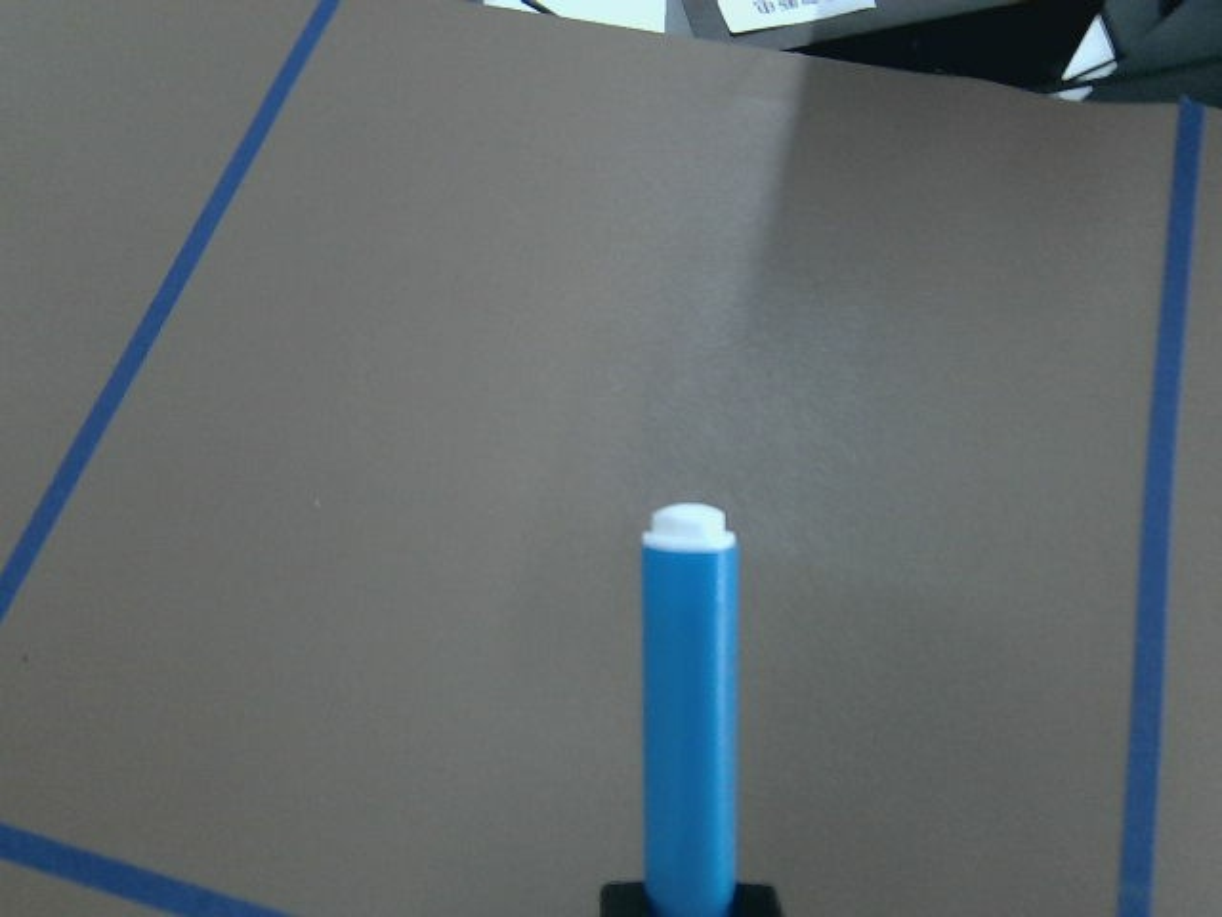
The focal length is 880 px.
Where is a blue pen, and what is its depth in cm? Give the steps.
Position in the image: (690, 554)
Edge pixels: (644, 710), (736, 710)
Span in pixels = 736 - 644 = 92 px
True span ≈ 1.5 cm
Depth = focal length * true span / span in pixels = 880 * 1.5 / 92 = 14.3 cm
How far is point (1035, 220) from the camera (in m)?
0.38
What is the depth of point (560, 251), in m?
0.38
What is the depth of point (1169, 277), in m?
0.36
